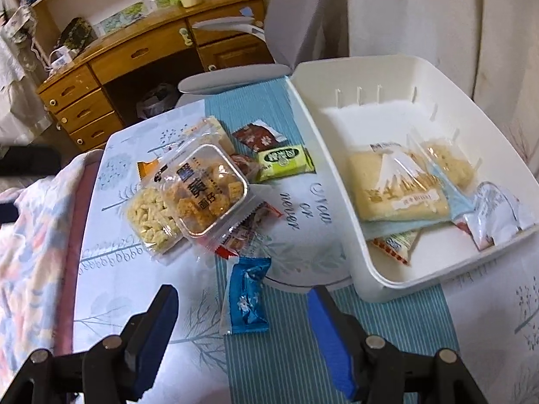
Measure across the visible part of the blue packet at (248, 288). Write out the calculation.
Real span ≈ 7.3 cm
Endpoints: (247, 333), (249, 257)
Span in the image = √((249 − 247)² + (333 − 257)²) = 76 px
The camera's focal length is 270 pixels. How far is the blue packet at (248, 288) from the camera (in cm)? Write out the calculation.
Distance from the camera = focal length × real span / span in the image = 270 × 7.3 / 76 = 25.9 cm
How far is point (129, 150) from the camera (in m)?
0.45
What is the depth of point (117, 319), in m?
0.28
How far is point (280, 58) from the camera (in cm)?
79.0
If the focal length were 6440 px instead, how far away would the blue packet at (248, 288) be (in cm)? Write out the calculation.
Distance from the camera = focal length × real span / span in the image = 6440 × 7.3 / 76 = 618.6 cm
